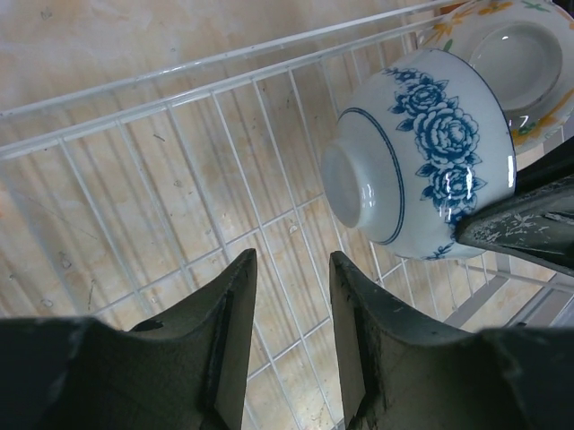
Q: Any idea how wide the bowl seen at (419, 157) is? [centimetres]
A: 8.7 cm.
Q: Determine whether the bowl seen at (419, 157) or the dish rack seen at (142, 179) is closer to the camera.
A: The bowl.
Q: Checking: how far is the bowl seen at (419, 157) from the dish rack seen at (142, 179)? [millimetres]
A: 163 mm.
